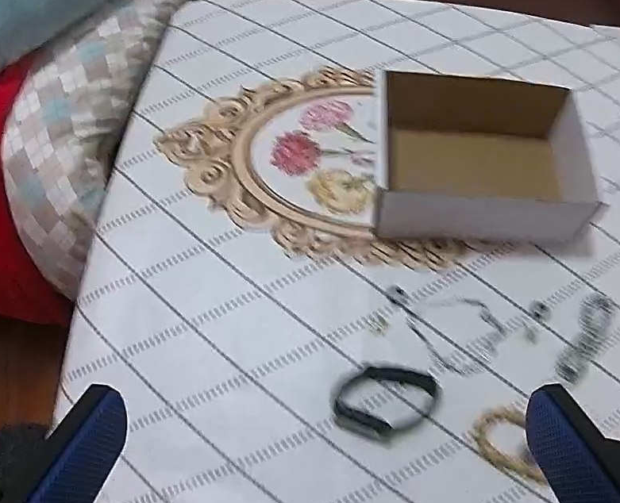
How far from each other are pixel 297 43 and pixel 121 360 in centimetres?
36.3

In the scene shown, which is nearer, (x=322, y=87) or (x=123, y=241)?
(x=123, y=241)

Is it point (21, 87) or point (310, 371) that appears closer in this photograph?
point (310, 371)

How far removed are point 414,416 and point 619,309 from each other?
20.1cm

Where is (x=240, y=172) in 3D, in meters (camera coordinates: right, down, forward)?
(-0.062, -0.070, 0.424)

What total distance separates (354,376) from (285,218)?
14.2 cm

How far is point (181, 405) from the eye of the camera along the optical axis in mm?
342

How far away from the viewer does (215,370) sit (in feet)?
1.16

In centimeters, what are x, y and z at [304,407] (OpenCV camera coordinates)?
(-0.4, 11.2, 33.9)

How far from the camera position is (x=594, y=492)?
0.237 ft

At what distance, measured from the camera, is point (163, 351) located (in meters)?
0.36

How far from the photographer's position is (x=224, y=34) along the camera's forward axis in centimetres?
50.4

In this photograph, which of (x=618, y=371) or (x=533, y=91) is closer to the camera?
(x=618, y=371)

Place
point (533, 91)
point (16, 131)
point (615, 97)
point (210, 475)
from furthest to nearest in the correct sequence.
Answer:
point (615, 97) > point (16, 131) > point (533, 91) > point (210, 475)

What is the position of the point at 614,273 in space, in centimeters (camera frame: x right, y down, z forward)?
(26.6, 2.0, 36.6)

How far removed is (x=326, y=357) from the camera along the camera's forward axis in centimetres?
35.3

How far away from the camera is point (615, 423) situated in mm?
314

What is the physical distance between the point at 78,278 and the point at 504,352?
17.00 inches

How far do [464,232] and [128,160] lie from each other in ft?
1.02

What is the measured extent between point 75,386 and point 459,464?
0.983 ft

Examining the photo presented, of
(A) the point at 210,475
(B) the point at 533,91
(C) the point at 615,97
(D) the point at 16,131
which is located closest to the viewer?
(A) the point at 210,475

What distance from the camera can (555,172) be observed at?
0.41 m

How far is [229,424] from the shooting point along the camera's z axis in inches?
13.19
